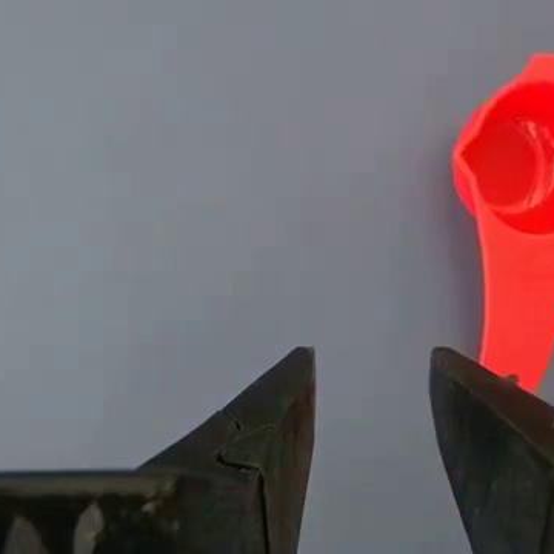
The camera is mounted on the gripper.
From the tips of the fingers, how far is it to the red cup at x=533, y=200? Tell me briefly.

Around 0.113 meters to the red cup at x=533, y=200.

